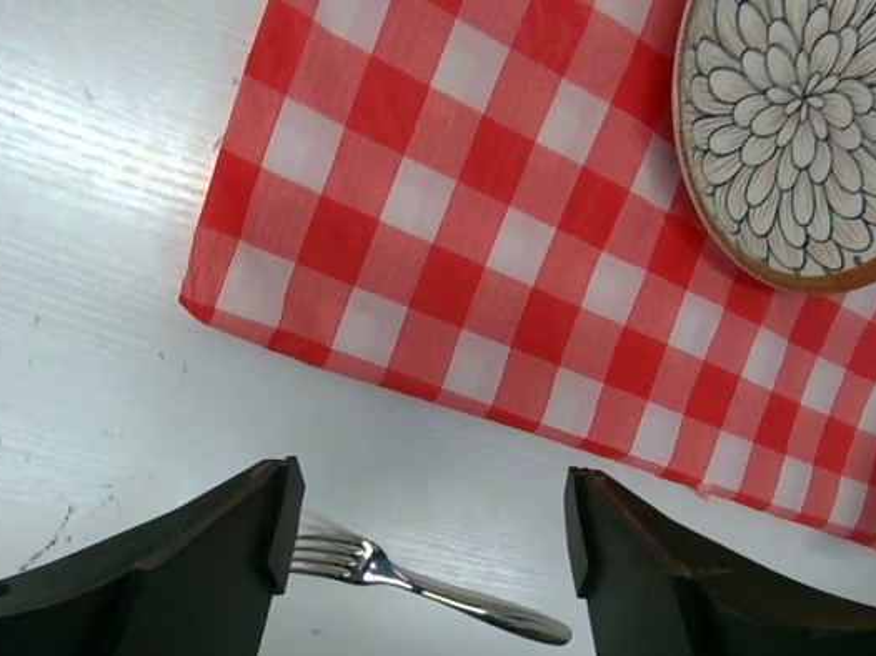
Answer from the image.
How far away from the viewer does the plate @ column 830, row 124 sit?
(a) 23 in
(b) 14 in
Answer:
b
What's the left-right separation from the fingertips to the silver fork @ column 333, row 553?
(a) right: 2 in
(b) left: 2 in
Answer:
b
What is the fingertip distance to the cloth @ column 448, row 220?
(a) 8 in
(b) 4 in
(c) 13 in
(d) 23 in
Answer:
a
Robot, how far forward along the gripper's pointing direction is the silver fork @ column 333, row 553 from your fingertips?
(a) 4 in
(b) 3 in
Answer:
b
Tell me the sideways offset of the plate relative to the end effector.
(a) left: 8 in
(b) right: 8 in
Answer:
b
